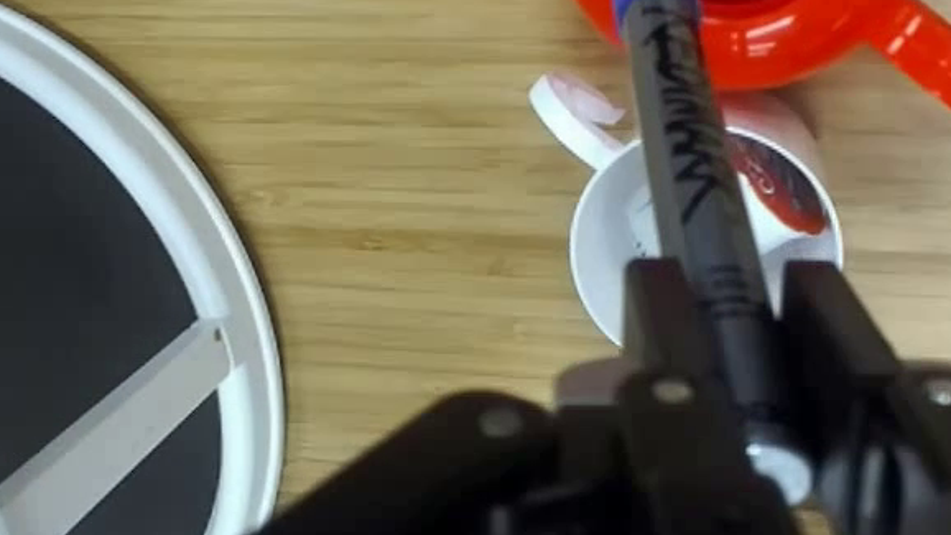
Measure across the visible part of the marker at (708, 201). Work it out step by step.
True size ≈ 1.3 cm
Endpoints: (656, 215), (740, 194)
Size in pixels = √((740 − 656)² + (215 − 194)²) = 87 px
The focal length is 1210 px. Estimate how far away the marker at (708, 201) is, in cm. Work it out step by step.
Distance = focal length × true size / size in pixels = 1210 × 1.3 / 87 = 18.1 cm
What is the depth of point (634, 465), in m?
0.114
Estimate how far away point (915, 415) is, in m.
0.123
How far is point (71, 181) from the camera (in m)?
0.441
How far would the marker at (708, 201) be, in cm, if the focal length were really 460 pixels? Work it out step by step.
Distance = focal length × true size / size in pixels = 460 × 1.3 / 87 = 6.9 cm
